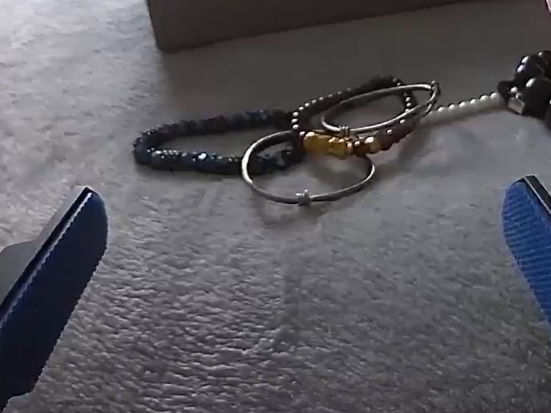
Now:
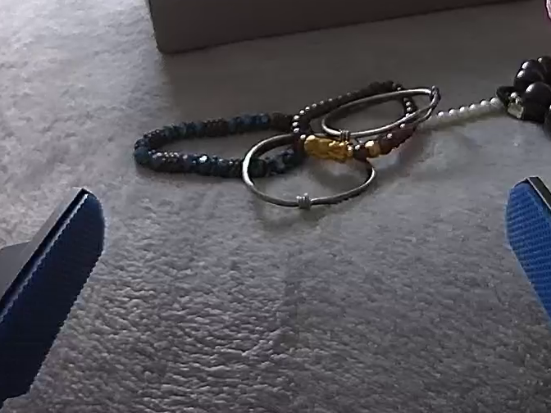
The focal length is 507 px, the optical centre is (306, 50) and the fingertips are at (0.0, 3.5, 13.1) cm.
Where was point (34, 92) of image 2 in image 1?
[35, 91]
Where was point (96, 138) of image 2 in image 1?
[97, 135]
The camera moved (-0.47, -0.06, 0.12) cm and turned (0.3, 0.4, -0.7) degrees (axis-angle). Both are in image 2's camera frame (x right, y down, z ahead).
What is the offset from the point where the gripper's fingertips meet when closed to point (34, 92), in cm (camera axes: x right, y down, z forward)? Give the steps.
Match in image 1: (35, 91)
Lens distortion: too large to triangulate
Depth: about 25.2 cm
Right of the camera: about -15.1 cm
Down from the camera: about 2.3 cm
From the fingertips = (right, down, depth) - fingertips = (-15.1, 2.3, 25.2) - (0.0, 3.5, 13.1) = (-15.1, -1.2, 12.1) cm
Between the fingers? no
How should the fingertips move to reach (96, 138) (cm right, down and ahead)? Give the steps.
Match in image 1: (97, 135)
Lens distortion: too large to triangulate
Depth: about 20.9 cm
Right of the camera: about -9.4 cm
Down from the camera: about 3.9 cm
From the fingertips = (right, down, depth) - fingertips = (-9.4, 3.9, 20.9) - (0.0, 3.5, 13.1) = (-9.4, 0.4, 7.8) cm
Between the fingers? no
